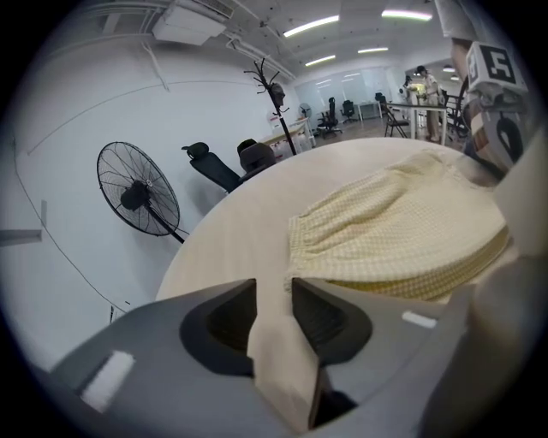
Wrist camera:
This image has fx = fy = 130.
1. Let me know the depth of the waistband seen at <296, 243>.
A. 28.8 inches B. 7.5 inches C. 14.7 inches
B
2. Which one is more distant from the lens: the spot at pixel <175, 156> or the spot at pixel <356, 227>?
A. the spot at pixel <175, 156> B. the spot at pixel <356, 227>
A
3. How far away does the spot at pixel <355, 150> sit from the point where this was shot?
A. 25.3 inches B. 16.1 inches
B
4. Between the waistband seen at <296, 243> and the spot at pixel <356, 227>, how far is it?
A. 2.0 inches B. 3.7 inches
B
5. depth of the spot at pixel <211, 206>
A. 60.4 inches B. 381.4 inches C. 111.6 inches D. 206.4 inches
A
